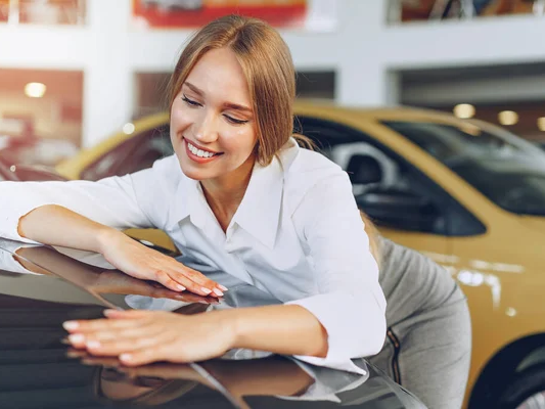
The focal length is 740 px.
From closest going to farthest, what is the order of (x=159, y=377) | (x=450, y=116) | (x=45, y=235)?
1. (x=159, y=377)
2. (x=45, y=235)
3. (x=450, y=116)

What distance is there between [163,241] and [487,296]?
1337 millimetres

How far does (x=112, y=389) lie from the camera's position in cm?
91

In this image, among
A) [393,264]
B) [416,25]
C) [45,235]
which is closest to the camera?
[45,235]

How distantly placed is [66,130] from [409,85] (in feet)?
24.9

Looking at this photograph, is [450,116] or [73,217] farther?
[450,116]

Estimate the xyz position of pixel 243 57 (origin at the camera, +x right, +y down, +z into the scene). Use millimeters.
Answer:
(-59, -303, 1527)

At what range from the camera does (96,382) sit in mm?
920

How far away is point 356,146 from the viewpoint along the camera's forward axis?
11.4 feet

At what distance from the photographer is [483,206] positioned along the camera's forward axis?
3013 millimetres

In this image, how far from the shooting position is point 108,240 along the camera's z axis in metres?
1.56

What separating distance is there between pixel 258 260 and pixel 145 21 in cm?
1351

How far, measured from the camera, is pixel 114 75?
14.5m

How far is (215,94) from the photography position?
5.00 feet

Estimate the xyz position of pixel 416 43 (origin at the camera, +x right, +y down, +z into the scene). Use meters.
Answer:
(2.40, -2.68, 12.34)

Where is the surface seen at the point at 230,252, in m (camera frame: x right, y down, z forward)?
(-0.10, 0.11, 1.70)

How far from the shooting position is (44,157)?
14.6 meters

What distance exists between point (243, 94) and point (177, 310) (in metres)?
0.51

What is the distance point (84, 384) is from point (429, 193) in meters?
2.40

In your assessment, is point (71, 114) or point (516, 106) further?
point (71, 114)

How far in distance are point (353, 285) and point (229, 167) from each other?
430mm

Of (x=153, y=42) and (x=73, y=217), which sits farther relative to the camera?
(x=153, y=42)

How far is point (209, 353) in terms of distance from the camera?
106 centimetres
